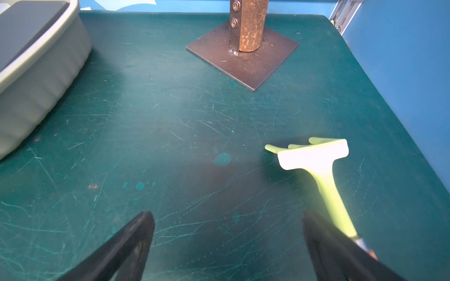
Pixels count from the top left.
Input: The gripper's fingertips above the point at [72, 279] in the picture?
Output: yes
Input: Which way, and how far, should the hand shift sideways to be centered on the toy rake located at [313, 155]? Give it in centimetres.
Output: 8.4 cm to the right
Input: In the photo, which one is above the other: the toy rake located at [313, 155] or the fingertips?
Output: the toy rake located at [313, 155]
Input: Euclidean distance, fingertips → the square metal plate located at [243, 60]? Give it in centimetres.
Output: about 24.3 cm
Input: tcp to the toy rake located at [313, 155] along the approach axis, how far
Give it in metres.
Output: about 0.065 m
